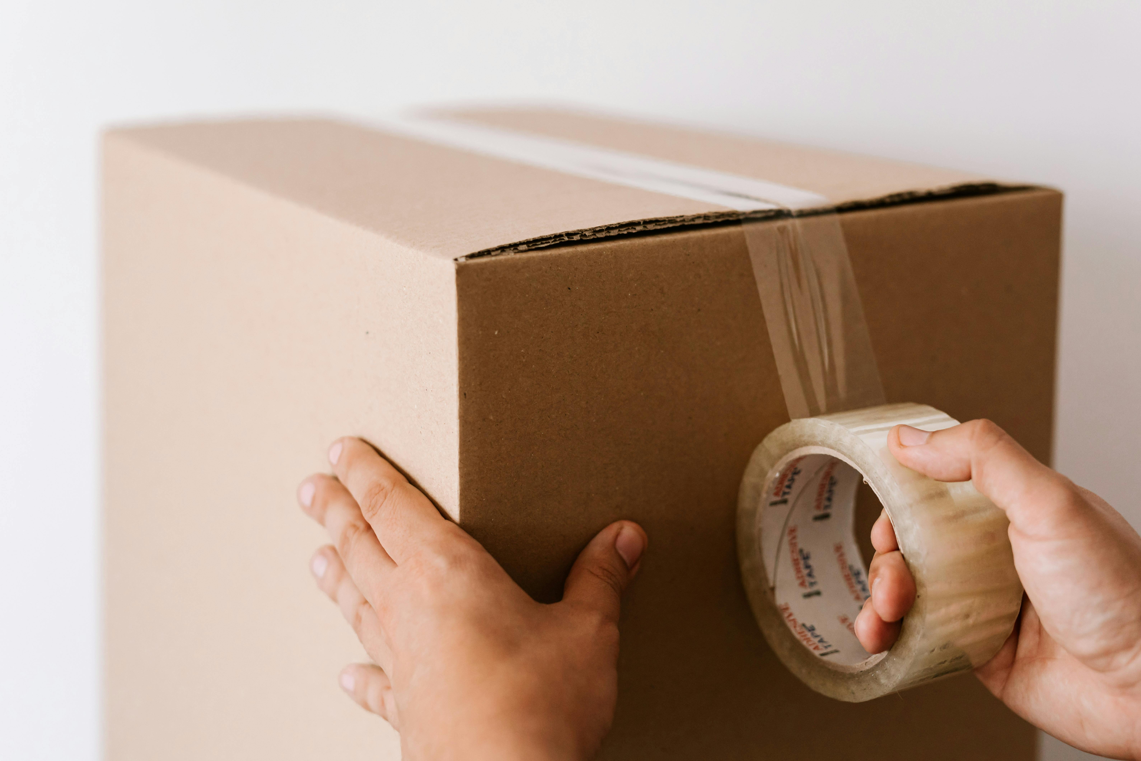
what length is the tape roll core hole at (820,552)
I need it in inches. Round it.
The physical length of the tape roll core hole at (820,552) comes to roughly 3 in.
